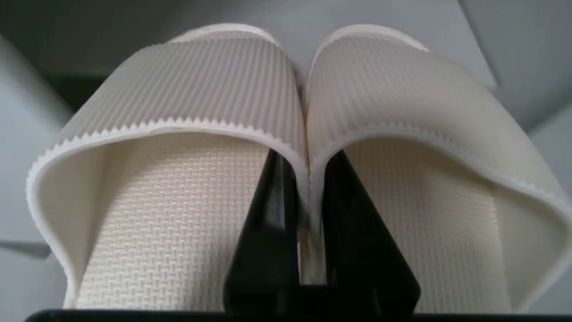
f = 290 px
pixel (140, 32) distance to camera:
0.22 m
